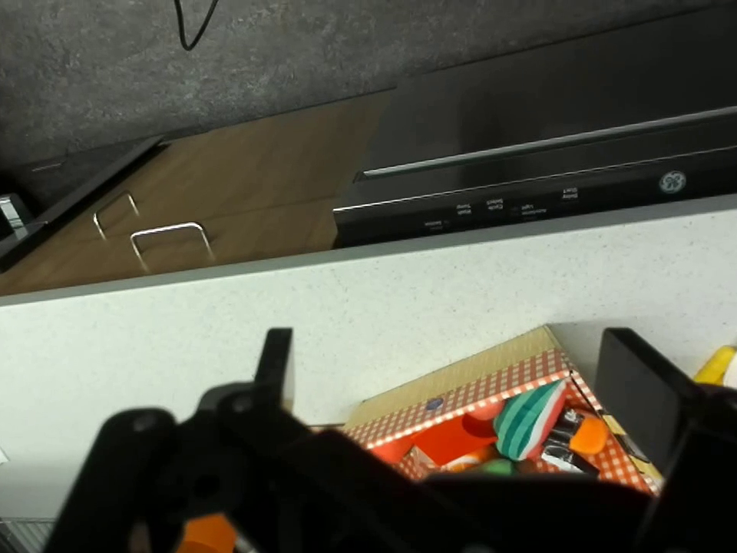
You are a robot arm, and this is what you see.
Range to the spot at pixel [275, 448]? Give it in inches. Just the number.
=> 3.8
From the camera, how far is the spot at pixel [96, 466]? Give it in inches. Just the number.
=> 3.7
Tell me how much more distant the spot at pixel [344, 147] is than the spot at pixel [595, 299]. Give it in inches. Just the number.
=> 13.5
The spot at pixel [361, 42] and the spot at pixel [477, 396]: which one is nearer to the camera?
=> spot at pixel [477, 396]
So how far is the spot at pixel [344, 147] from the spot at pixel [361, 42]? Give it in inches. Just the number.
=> 21.9
